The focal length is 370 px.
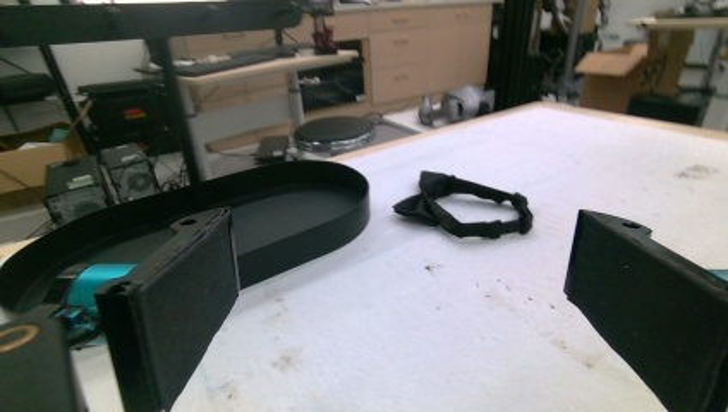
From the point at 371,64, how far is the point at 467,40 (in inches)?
40.10

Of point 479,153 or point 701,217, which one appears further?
point 479,153

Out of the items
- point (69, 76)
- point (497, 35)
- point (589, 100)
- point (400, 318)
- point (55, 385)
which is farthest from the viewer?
point (497, 35)

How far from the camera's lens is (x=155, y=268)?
6.4 cm

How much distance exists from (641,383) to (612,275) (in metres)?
0.16

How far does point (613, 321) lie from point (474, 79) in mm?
3759

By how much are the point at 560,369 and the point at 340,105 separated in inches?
113.49

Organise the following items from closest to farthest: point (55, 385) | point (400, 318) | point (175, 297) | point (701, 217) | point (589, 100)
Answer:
point (55, 385)
point (175, 297)
point (400, 318)
point (701, 217)
point (589, 100)

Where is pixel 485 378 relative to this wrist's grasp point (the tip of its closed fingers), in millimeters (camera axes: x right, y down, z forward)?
(56, 87, 89)

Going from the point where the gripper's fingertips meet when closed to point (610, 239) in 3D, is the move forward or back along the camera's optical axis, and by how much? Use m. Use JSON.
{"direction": "back", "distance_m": 0.030}

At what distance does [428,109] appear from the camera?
2690mm

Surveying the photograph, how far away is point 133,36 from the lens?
0.929ft

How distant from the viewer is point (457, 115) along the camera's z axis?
2482 mm

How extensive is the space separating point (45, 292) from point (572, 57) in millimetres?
3950

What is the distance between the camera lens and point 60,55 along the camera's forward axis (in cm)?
237.1

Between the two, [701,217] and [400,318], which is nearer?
[400,318]

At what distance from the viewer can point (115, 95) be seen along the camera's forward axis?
2307 mm

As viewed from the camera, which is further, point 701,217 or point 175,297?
point 701,217

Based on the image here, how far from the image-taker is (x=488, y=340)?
224 mm

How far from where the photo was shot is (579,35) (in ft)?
10.93

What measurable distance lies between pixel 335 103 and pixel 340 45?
427 mm

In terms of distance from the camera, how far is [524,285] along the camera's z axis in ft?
0.87

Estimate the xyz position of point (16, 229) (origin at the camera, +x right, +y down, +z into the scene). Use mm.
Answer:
(-1698, 112, 1806)

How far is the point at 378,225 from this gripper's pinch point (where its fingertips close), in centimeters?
23.7

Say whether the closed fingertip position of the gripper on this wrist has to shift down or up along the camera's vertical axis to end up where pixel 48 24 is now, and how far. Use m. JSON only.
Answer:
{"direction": "up", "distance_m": 0.131}

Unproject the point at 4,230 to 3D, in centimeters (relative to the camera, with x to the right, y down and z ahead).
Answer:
(-173.8, 11.9, 178.8)

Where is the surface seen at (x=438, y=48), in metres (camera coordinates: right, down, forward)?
(0.632, -1.338, 3.162)
